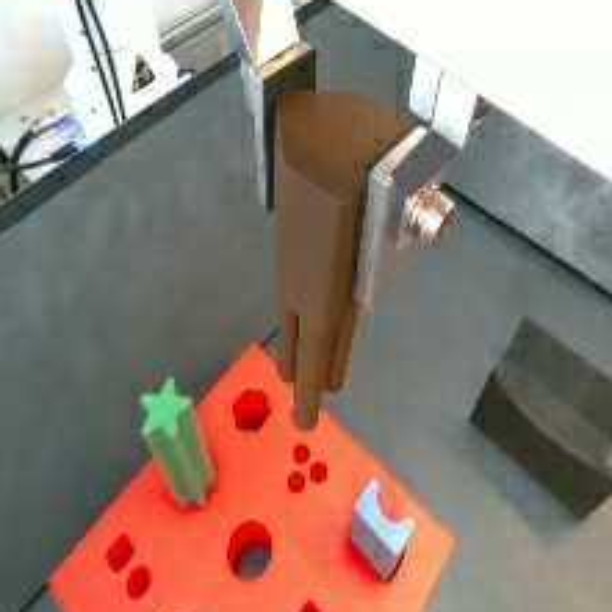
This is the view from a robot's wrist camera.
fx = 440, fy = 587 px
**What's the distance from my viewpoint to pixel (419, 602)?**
325 mm

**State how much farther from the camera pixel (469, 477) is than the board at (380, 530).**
123 mm

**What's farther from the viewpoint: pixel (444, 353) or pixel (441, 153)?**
Pixel (444, 353)

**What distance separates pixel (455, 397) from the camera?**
468 mm

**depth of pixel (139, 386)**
416 mm

